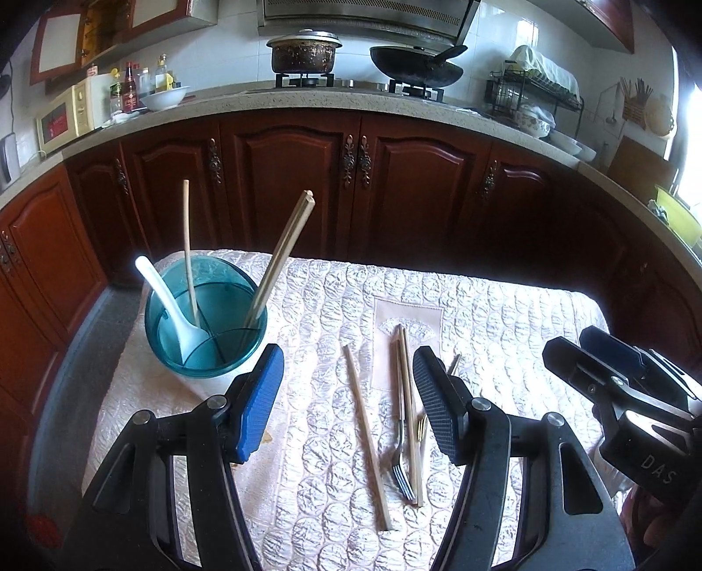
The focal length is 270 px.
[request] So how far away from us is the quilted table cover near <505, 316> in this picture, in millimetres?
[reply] The camera is 373 mm from the quilted table cover near <505, 316>.
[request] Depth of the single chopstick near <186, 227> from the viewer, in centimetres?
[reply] About 22.9 cm from the camera.
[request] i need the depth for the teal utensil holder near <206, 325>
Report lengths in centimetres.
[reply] The teal utensil holder near <206, 325> sits about 25.7 cm away.
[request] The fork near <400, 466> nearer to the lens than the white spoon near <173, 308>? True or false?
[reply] false
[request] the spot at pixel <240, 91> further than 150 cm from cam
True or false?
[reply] false
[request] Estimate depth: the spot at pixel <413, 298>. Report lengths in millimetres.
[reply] 381 mm.
